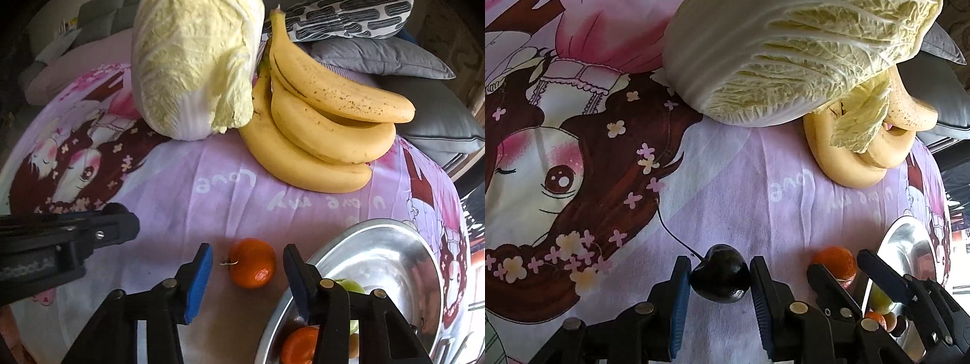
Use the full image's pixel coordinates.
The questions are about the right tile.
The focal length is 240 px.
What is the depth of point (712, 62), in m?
0.109
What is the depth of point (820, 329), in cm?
6.5
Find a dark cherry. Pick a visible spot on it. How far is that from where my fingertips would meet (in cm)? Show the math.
Where the fingertips would meet: pixel (717, 264), depth ≈ 13.1 cm
Dark cherry: pixel (719, 279), depth ≈ 10.8 cm
Forward = object depth - fingertip depth = 10.8 - 13.1 = -2.3 cm
Right of the fingertips ≈ 0.1 cm
Down from the fingertips ≈ 0.2 cm
Total distance = √(forward² + right² + down²) = √((-2.3)² + 0.1² + 0.2²) = 2.3 cm
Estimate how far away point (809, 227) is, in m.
0.187
